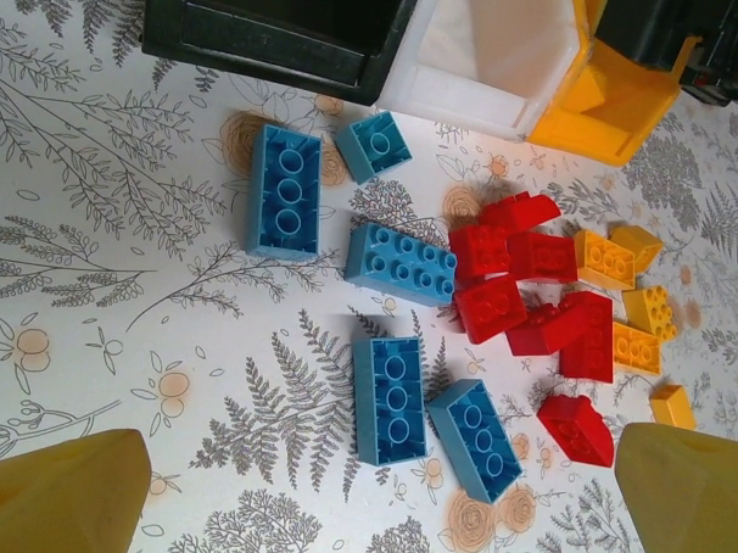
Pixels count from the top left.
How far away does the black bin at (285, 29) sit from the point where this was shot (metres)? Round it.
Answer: 0.23
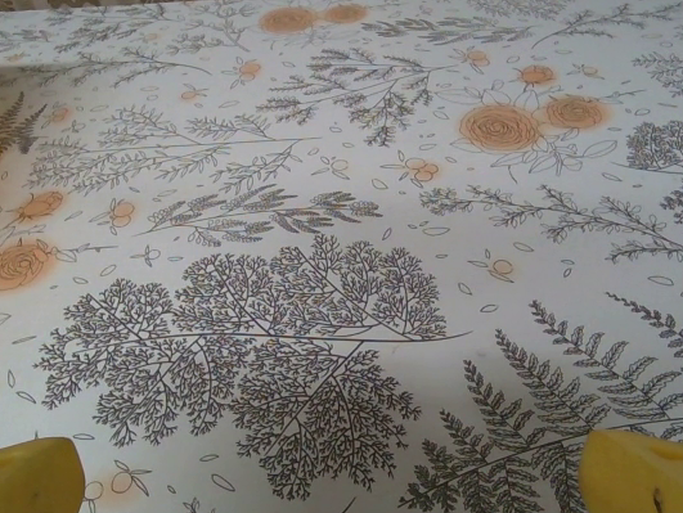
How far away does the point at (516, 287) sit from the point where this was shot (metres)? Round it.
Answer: 0.20
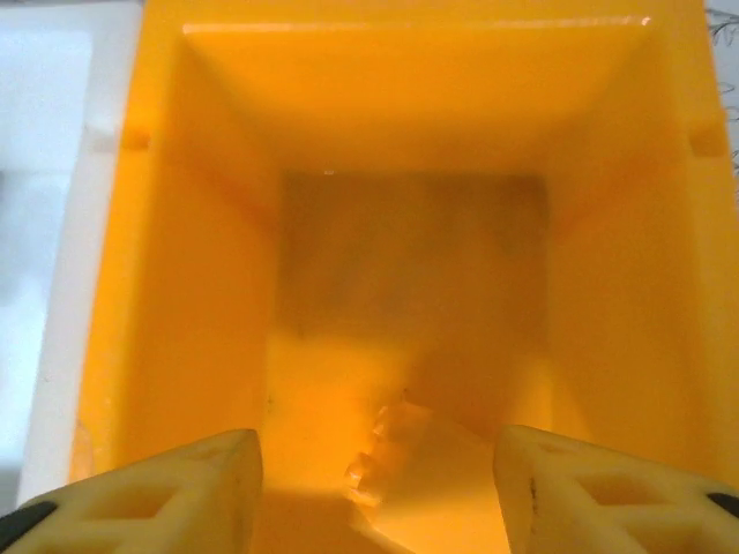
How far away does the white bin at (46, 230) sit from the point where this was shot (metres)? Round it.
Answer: 0.18
